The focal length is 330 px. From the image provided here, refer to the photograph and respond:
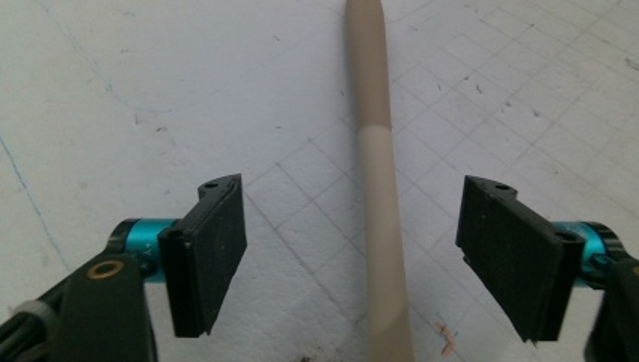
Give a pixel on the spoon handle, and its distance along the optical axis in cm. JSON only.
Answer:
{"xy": [380, 187], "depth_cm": 13.9}

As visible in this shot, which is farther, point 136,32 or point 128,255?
point 136,32

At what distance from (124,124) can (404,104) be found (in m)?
0.14

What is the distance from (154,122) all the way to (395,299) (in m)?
0.14

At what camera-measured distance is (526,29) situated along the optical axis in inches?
7.67

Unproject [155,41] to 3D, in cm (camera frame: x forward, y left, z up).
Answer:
(18.7, 9.4, 8.0)

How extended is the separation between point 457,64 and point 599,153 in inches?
3.15

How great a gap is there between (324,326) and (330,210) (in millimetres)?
45

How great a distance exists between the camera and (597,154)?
0.15 m

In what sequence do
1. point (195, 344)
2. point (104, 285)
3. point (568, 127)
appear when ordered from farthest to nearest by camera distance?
point (568, 127), point (195, 344), point (104, 285)

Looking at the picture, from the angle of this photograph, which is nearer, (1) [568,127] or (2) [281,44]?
(1) [568,127]

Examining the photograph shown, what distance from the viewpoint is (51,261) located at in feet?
0.41

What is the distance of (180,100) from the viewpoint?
6.51 inches

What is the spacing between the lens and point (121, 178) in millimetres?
142

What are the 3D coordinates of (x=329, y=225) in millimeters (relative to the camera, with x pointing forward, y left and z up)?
(133, -5, -19)

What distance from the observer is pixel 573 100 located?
16.7cm

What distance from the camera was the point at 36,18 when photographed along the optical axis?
0.643 ft

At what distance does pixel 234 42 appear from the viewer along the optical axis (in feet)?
0.61
